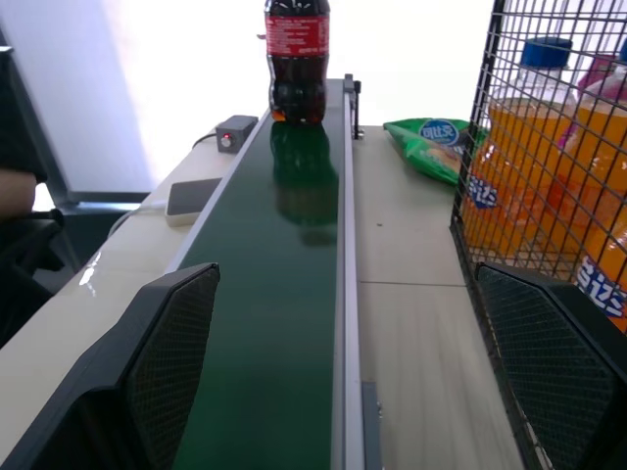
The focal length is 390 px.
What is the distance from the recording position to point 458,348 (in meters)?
0.249

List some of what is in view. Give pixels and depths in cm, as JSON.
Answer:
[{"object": "green packet", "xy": [430, 142], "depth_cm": 46.6}]

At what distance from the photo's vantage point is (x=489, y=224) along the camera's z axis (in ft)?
1.003

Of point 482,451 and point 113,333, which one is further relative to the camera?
point 482,451

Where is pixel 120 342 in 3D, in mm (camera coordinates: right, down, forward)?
(-32, 17, 63)

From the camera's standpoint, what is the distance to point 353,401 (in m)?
0.134

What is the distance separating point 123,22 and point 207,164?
566 millimetres

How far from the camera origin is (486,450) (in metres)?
0.193

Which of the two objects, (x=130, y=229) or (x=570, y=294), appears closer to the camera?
(x=570, y=294)

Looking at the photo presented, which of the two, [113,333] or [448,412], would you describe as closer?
[113,333]

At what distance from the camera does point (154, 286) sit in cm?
7.9

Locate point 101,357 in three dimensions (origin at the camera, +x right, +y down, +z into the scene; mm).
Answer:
(-33, 19, 61)

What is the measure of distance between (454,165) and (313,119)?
171 millimetres

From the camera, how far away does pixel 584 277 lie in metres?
0.205

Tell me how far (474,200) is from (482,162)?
3.3 centimetres

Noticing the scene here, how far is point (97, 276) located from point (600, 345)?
34.1 centimetres

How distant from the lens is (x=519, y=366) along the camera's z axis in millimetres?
83

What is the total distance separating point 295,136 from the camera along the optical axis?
15.02 inches
